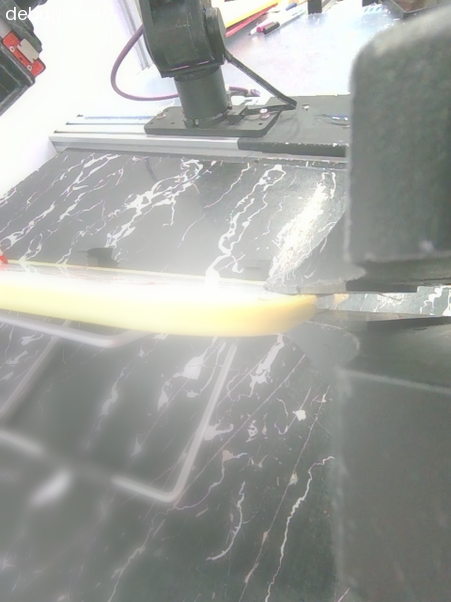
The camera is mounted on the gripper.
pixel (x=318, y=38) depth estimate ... 25.4in
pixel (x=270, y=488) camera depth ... 7.6in
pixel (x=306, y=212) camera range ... 13.4in
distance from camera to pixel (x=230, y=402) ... 9.1in
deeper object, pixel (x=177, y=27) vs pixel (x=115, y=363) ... Pixel (x=177, y=27)
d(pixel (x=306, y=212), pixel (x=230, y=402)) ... 7.7in
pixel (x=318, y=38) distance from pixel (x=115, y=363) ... 26.8in
